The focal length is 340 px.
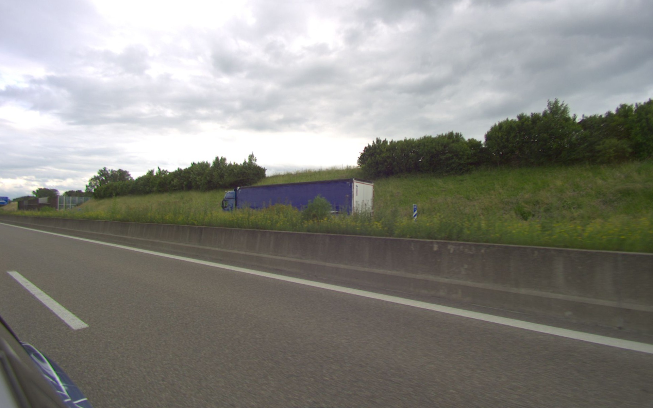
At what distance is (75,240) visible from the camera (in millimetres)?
17596

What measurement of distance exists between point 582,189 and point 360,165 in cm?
2813

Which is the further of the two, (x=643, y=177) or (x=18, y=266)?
(x=643, y=177)

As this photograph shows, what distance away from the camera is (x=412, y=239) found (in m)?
6.72

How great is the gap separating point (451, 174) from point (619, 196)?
16081 millimetres

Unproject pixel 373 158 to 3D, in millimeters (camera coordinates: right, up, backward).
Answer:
(7523, 6213, -49040)

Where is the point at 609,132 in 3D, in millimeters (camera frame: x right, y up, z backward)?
(27119, 6479, -31902)

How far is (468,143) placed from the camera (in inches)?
1577

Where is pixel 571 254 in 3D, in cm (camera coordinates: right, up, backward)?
(333, -66, -451)

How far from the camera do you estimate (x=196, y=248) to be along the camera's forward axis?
10728 mm

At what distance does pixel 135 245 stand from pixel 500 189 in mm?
32014

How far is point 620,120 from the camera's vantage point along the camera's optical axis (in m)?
30.9

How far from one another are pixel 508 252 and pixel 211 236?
26.5 feet

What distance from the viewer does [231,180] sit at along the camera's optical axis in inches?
2738

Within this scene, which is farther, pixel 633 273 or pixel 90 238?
pixel 90 238

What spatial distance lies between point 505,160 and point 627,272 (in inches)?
1538

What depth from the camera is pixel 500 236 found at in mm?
5475

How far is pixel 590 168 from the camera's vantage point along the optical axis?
1249 inches

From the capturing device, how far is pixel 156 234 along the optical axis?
1288cm

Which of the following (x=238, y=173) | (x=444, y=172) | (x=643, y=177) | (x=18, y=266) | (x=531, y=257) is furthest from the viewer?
(x=238, y=173)

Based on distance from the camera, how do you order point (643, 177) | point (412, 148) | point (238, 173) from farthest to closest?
point (238, 173), point (412, 148), point (643, 177)

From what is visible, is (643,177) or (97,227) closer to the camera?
(97,227)

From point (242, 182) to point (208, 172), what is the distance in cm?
1121
